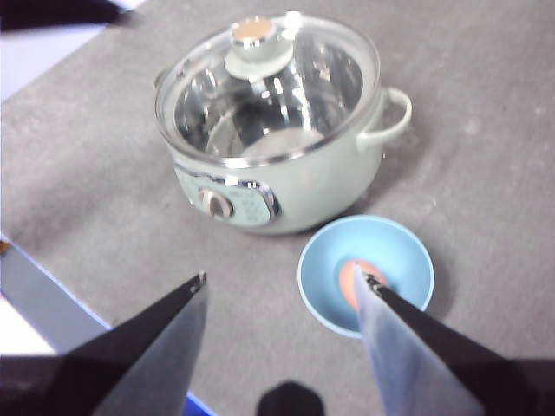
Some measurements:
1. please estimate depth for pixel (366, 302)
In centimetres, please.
11.7 cm
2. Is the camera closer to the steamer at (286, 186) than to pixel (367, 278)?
nope
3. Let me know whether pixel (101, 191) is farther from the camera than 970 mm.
nope
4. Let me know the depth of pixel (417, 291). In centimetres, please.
34.9 cm
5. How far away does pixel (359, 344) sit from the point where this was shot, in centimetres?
37.0 cm
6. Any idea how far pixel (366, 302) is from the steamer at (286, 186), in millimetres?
253 mm
